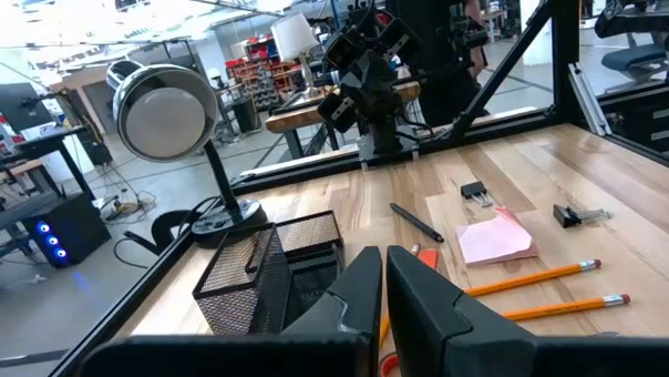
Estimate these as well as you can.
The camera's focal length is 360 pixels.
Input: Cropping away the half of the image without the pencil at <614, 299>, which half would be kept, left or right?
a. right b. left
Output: a.
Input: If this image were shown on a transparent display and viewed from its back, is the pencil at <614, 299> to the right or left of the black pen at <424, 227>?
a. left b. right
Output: a.
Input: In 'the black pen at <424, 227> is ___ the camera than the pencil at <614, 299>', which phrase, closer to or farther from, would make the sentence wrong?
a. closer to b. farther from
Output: a.
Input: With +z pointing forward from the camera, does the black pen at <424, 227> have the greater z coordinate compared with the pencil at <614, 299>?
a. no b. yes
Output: b.
